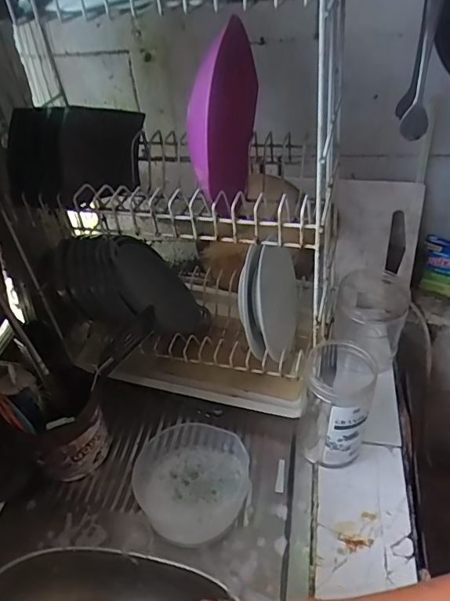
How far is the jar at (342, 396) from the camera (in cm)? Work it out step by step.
Opposite edges: (346, 342), (326, 466)
True size ≈ 17.2 cm
Apparent size = √((346 - 326)² + (466 - 342)²) = 126 px
Focal length ≈ 480 px
Depth = focal length · true size / apparent size = 480 · 17.2 / 126 = 65.5 cm
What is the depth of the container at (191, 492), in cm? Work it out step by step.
Opposite edges: (190, 422), (190, 547)
True size ≈ 17.0 cm
Apparent size = 547 - 422 = 125 px
Depth = focal length · true size / apparent size = 480 · 17.0 / 125 = 65.3 cm
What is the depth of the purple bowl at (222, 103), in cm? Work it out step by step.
Opposite edges: (232, 15), (211, 202)
True size ≈ 22.7 cm
Apparent size = √((232 - 211)² + (202 - 15)²) = 188 px
Depth = focal length · true size / apparent size = 480 · 22.7 / 188 = 58.0 cm
